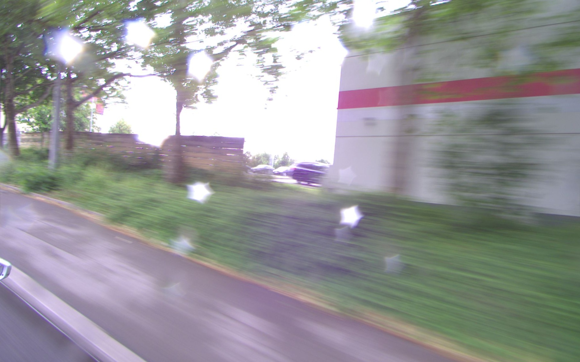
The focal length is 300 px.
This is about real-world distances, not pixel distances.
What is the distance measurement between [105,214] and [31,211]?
1.92 meters

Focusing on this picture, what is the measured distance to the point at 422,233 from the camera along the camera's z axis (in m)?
4.10

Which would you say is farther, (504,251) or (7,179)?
(7,179)

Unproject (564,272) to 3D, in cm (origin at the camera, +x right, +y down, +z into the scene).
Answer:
(288, 84, 314)

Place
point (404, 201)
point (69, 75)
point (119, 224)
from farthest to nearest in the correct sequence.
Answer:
point (69, 75)
point (119, 224)
point (404, 201)

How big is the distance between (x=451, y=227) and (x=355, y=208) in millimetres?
2261

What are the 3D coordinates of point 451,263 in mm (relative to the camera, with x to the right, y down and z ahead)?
(2223, 1002, 4148)

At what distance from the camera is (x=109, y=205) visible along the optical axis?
694 cm

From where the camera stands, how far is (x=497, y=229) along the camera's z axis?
203 inches

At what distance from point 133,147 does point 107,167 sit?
351 centimetres

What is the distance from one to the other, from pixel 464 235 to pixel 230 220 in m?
4.10

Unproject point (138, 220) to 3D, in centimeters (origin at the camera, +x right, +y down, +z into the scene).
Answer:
(-317, 62, 618)

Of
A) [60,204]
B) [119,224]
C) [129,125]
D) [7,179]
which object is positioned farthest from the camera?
[129,125]

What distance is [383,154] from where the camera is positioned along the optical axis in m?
12.6

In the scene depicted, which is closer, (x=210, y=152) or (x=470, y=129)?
(x=470, y=129)

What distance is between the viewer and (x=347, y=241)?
4082mm

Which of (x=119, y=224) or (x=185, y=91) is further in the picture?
(x=119, y=224)

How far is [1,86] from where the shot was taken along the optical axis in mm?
17087

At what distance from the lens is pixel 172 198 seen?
272 inches

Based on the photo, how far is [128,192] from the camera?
26.6ft

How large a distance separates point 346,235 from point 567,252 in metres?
2.66

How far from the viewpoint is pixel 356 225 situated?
14.8 ft

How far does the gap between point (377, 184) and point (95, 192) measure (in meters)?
10.1
